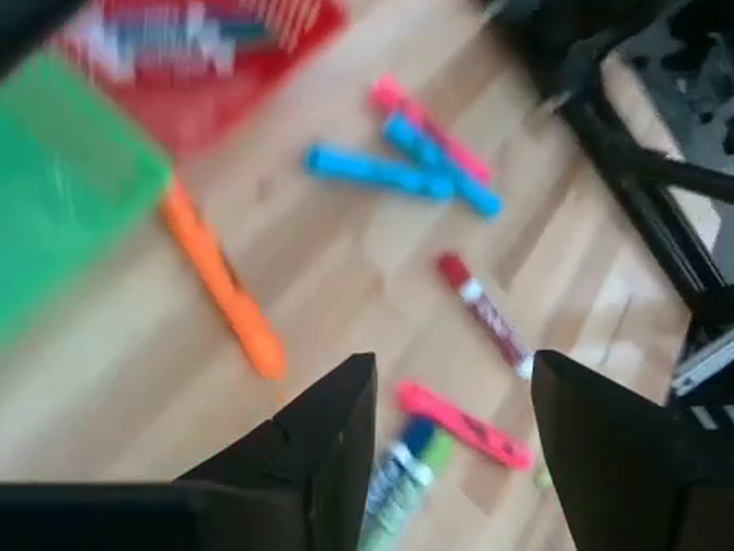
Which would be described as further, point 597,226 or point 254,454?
point 597,226

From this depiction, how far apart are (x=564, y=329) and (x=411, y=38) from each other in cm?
28.5

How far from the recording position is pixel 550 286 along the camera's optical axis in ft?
1.544

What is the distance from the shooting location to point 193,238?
11.77 inches

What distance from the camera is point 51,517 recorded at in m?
0.037

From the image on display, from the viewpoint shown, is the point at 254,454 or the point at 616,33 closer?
the point at 254,454

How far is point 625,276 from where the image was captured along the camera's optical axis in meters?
0.539

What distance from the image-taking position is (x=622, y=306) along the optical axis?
0.524 meters

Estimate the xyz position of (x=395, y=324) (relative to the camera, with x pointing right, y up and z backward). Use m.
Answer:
(0.021, -0.034, -0.374)

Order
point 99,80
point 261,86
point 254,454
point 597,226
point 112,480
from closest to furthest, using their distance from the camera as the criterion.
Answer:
point 254,454 < point 112,480 < point 99,80 < point 261,86 < point 597,226

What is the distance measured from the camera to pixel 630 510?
0.219ft

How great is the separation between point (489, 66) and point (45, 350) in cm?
41.9

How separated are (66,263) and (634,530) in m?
0.231

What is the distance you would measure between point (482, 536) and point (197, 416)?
0.220m

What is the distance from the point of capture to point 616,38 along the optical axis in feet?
1.533

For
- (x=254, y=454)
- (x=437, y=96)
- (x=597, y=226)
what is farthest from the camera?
(x=597, y=226)

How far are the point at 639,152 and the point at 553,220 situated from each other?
0.431 ft

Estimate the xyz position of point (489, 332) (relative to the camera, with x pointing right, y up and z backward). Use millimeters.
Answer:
(98, -45, -418)

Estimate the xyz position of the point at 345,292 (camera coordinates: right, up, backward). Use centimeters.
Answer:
(-1.3, -1.2, -36.0)

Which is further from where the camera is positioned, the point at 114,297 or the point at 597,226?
the point at 597,226

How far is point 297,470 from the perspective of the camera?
0.201 ft

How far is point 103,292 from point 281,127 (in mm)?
154

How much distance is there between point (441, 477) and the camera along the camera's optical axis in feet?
1.196
